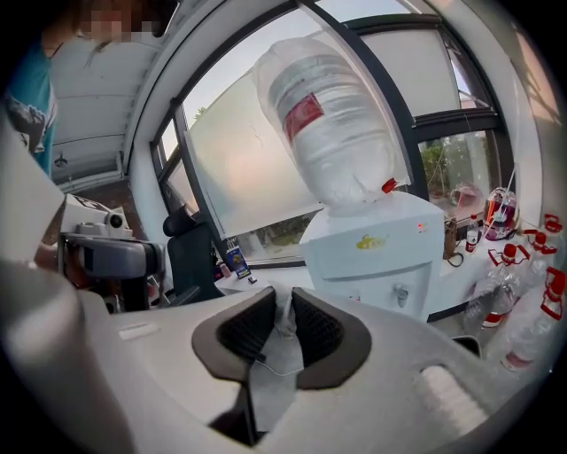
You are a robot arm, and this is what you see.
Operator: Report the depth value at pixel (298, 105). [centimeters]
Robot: 22 cm or so.
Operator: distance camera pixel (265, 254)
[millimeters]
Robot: Its depth is about 1357 mm.
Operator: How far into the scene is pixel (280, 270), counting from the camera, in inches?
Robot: Roughly 43 in.
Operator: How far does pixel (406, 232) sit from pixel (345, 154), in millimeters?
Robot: My estimate is 174 mm.
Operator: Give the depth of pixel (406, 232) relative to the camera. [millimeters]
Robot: Approximately 181 mm.
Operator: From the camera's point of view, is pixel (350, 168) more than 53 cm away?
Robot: no
